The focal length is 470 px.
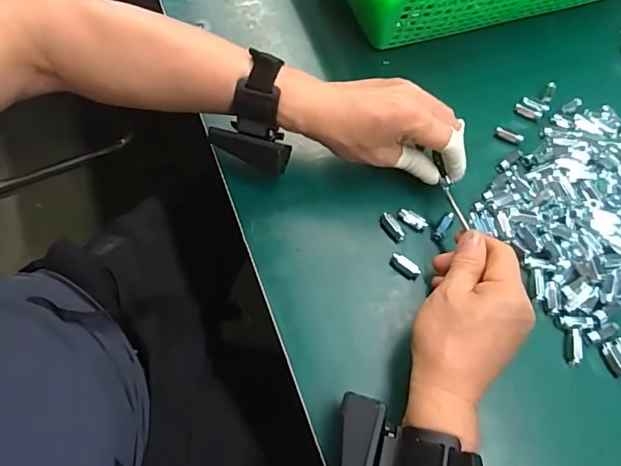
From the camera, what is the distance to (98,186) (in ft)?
4.276

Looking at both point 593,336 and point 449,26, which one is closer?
point 593,336

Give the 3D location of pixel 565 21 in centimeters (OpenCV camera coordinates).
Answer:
(30.0, -25.0, 53.9)

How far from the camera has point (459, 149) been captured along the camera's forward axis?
0.375 meters

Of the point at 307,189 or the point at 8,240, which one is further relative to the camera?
the point at 8,240

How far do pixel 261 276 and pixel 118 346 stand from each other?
192mm

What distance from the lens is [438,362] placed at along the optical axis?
312 millimetres

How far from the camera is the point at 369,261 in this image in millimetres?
413

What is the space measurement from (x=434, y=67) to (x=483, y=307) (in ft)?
0.995

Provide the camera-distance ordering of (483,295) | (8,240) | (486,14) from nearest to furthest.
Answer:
(483,295)
(486,14)
(8,240)

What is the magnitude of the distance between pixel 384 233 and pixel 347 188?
0.192 feet

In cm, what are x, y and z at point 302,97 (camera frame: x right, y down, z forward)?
(-0.6, -11.0, 37.8)

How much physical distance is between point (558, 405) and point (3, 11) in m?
0.498

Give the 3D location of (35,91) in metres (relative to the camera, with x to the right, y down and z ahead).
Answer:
(-0.213, -0.110, 0.372)

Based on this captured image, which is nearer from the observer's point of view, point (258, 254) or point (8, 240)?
point (258, 254)

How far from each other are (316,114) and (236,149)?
83 millimetres

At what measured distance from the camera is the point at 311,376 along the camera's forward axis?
0.363 meters

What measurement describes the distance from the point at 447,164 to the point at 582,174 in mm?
144

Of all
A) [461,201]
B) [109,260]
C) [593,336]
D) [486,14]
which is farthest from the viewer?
[109,260]

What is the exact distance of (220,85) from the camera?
37.5cm

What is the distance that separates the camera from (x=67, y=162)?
1308 millimetres

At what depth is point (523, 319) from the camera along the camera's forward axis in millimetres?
321

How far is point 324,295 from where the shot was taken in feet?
1.306
